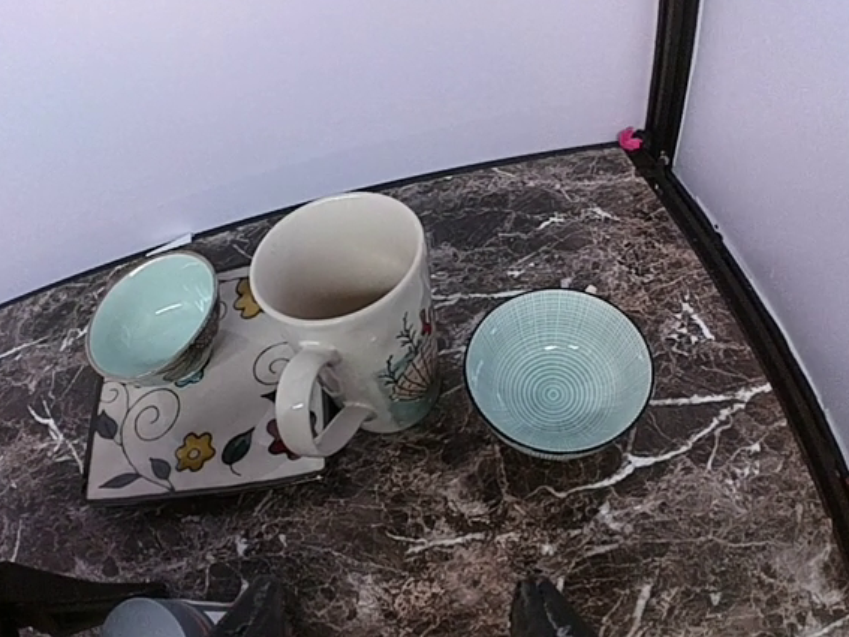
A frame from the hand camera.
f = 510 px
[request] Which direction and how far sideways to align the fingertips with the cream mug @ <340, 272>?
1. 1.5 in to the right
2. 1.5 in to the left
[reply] 2. 1.5 in to the left
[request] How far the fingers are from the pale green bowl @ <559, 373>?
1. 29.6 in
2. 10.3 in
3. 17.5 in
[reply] 2. 10.3 in
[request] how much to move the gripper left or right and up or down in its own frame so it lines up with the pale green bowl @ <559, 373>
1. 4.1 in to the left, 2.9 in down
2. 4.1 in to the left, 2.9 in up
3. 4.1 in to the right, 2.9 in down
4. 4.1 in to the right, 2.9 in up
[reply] 3. 4.1 in to the right, 2.9 in down
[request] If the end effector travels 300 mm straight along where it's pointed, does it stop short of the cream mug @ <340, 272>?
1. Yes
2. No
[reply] 2. No
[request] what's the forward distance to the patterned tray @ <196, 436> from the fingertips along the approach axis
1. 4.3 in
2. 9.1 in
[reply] 2. 9.1 in
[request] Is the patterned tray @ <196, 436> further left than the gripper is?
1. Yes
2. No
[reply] 1. Yes
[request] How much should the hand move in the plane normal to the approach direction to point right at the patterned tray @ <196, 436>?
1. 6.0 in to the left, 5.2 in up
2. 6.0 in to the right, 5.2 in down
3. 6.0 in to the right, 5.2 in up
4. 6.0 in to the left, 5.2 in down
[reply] 4. 6.0 in to the left, 5.2 in down
